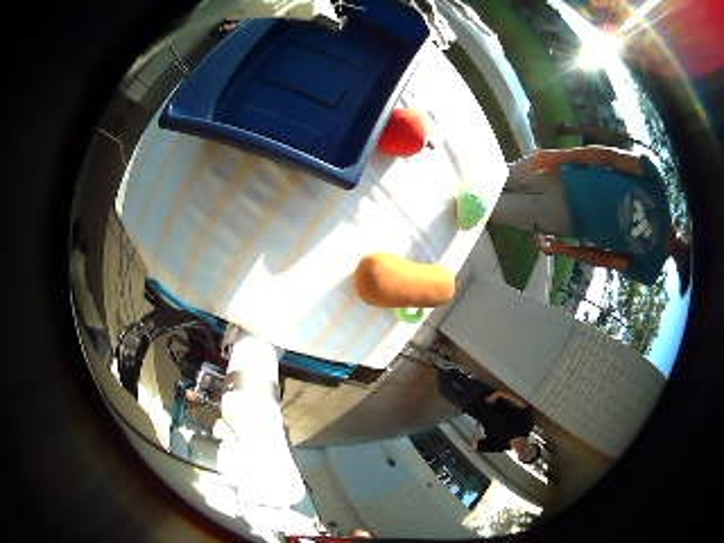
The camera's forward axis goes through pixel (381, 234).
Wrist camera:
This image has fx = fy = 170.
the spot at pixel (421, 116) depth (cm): 20.6
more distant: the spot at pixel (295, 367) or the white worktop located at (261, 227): spot at pixel (295, 367)
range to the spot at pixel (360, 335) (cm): 33.3
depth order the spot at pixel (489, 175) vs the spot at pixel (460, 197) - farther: spot at pixel (489, 175)
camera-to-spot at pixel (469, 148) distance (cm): 34.8
